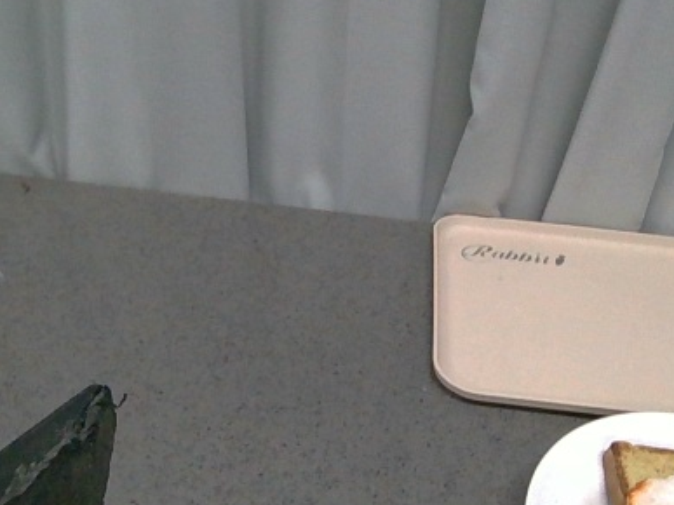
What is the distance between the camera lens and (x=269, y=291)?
60.1 centimetres

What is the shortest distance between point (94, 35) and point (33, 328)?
294 millimetres

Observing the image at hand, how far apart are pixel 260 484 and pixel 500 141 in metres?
0.40

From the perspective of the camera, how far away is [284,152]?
71.0 centimetres

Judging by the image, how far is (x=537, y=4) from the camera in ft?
1.93

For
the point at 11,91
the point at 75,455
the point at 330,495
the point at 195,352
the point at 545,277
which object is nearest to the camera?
the point at 75,455

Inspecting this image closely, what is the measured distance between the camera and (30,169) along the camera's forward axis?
764 millimetres

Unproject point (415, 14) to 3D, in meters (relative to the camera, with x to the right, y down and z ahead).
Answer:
(0.068, -0.206, 0.613)

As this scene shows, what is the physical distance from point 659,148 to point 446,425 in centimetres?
35.3

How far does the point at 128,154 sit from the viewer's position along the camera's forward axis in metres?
0.73

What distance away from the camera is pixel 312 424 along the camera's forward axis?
0.47 meters

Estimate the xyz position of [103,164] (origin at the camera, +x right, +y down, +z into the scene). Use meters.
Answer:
(-0.248, -0.093, 0.741)

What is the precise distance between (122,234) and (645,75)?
0.50 m

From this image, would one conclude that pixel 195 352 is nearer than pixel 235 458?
No

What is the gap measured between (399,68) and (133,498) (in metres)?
0.43

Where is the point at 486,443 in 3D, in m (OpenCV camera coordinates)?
(0.101, 0.128, 0.462)

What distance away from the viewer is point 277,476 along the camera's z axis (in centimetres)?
42.7

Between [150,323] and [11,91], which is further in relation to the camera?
[11,91]

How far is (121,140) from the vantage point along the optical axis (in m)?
0.72

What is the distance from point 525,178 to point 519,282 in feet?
0.39

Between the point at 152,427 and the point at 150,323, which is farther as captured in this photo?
the point at 150,323

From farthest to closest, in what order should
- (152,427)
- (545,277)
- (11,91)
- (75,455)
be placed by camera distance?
(11,91), (545,277), (152,427), (75,455)

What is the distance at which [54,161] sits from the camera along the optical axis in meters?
0.76
